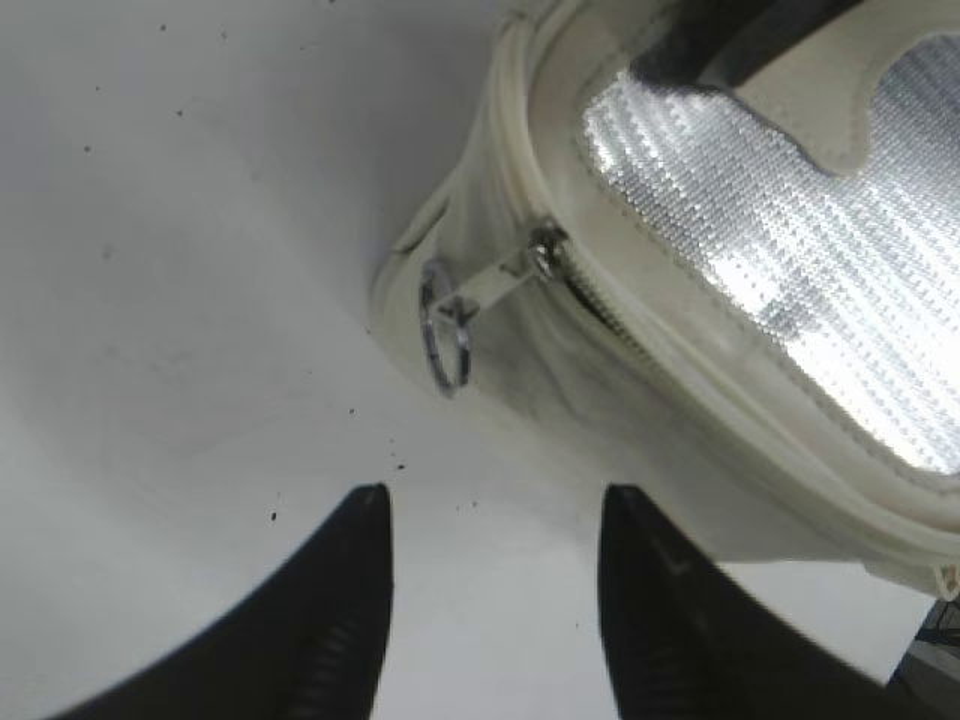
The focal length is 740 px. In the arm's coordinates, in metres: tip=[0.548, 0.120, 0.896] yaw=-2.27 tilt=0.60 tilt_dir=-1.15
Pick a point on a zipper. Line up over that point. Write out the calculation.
Zipper: pixel (596, 300)
Where the gripper would land: (371, 499)
Offset right in the picture ≈ 0.017 m
Offset up in the picture ≈ 0.043 m
Picture right, in the arm's axes = (cos(yaw), sin(yaw)) = (cos(-2.27), sin(-2.27)) = (-0.644, -0.765)
Picture up, in the arm's axes = (-sin(yaw), cos(yaw)) = (0.765, -0.644)
Move = offset right × picture right + offset up × picture up = 0.017 × (-0.644, -0.765) + 0.043 × (0.765, -0.644) = (0.022, -0.041) m
Goal = tip + move = (0.548, 0.120) + (0.022, -0.041) = (0.570, 0.079) m
Distance to move = √(0.022² + (-0.041)²) = 0.047 m
Lined up before moving (within 0.02 m)? 0.047 ≥ 0.02, so no
